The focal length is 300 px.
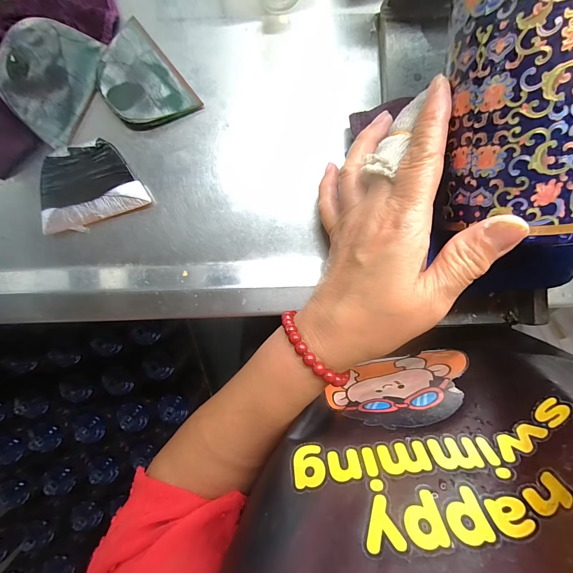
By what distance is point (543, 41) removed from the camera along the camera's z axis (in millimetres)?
123

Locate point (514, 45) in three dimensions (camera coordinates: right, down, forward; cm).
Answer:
(9.7, -10.2, 12.9)

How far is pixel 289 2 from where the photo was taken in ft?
0.745

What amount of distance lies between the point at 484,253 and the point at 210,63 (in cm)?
24.5

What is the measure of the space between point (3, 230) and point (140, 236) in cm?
59.3

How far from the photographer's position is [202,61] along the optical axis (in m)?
0.242

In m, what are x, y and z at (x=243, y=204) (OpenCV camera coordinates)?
(-0.035, -0.066, 0.246)

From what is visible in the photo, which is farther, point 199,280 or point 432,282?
point 199,280

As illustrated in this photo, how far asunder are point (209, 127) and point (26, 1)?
6.06 inches

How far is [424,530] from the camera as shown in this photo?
0.442 ft

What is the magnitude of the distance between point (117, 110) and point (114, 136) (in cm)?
1.9

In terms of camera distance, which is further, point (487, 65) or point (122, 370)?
point (122, 370)

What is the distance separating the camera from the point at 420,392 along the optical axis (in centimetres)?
21.8

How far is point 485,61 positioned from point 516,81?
1.7cm

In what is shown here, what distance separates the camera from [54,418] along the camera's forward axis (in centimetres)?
74.3

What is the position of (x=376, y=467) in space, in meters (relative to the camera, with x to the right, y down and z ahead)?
(0.047, 0.096, 0.160)

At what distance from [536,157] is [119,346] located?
30.70 inches

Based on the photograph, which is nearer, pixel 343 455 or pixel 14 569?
pixel 343 455

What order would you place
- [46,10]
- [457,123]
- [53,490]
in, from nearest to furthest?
[457,123], [46,10], [53,490]

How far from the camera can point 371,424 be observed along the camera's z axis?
7.34 inches

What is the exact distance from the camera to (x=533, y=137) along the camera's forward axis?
13.4cm

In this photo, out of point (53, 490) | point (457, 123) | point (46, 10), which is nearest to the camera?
point (457, 123)

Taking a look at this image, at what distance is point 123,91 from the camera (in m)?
0.235
